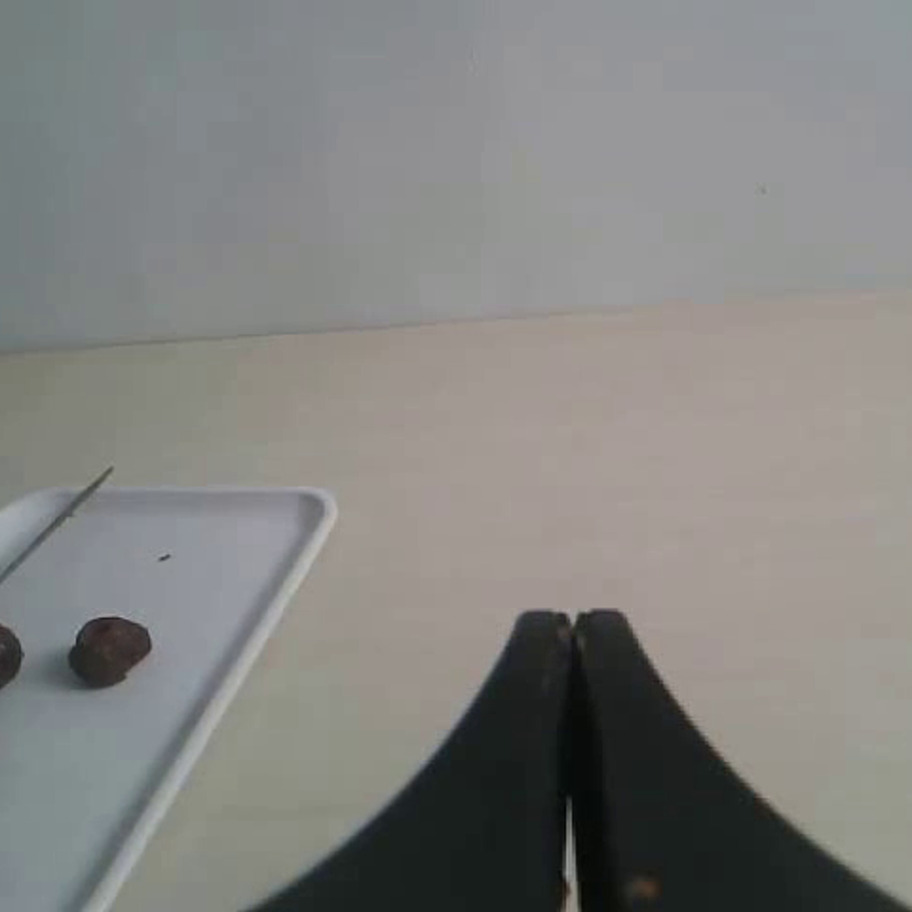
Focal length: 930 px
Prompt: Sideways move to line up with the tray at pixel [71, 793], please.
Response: left by 0.182 meters

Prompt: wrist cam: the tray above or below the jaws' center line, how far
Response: down by 0.181 meters

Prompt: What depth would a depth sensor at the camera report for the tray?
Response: 0.351 meters

